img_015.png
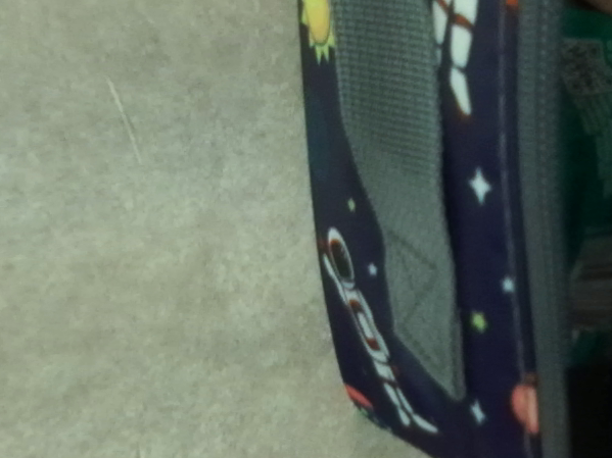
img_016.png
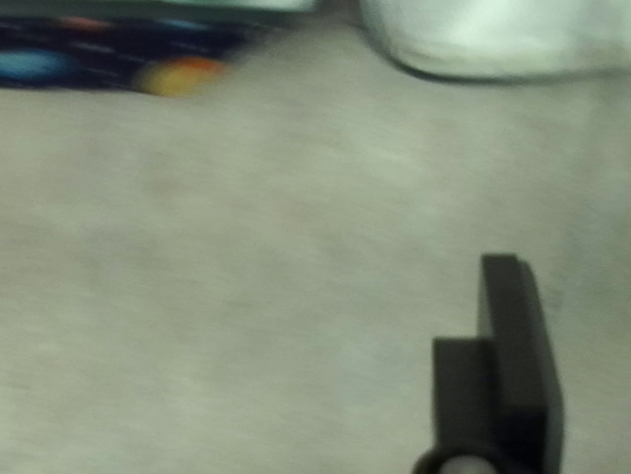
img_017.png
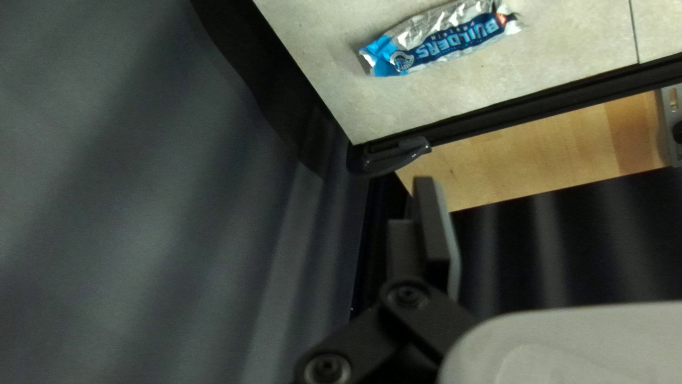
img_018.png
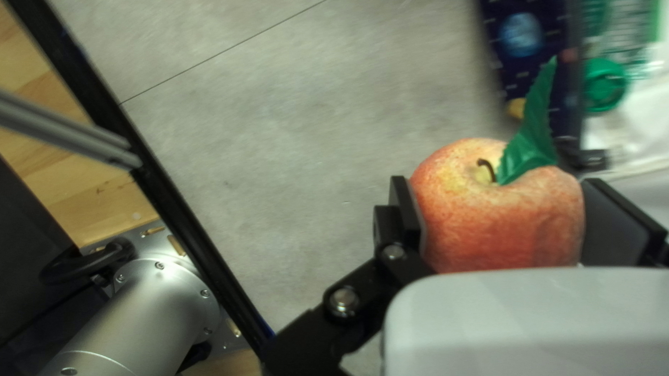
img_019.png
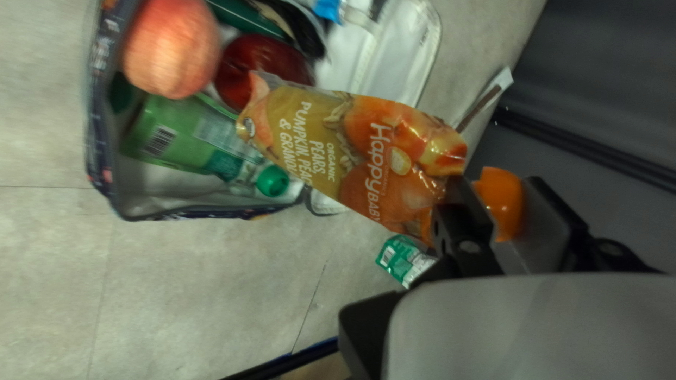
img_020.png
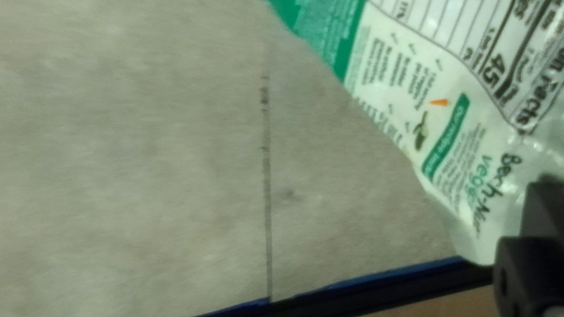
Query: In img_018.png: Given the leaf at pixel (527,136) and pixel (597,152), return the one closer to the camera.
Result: Going with the leaf at pixel (527,136).
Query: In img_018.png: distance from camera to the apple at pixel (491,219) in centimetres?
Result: The apple at pixel (491,219) sits about 12.9 cm away.
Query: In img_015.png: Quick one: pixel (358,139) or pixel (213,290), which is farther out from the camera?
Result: Pixel (213,290) is further.
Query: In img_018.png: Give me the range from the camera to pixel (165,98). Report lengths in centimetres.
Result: That's 32.3 cm.
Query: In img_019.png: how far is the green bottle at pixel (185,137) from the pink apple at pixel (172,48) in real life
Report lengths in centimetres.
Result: 9.5 cm
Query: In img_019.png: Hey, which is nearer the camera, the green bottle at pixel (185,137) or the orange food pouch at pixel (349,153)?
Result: That would be the orange food pouch.
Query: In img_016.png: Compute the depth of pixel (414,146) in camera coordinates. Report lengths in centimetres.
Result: 41.7 cm.
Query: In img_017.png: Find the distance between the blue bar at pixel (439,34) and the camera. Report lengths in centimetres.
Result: It's 47.2 cm away.
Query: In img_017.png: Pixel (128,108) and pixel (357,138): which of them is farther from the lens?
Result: Pixel (357,138) lies farther out.
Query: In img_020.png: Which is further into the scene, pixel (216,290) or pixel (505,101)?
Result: Pixel (216,290) is more distant.
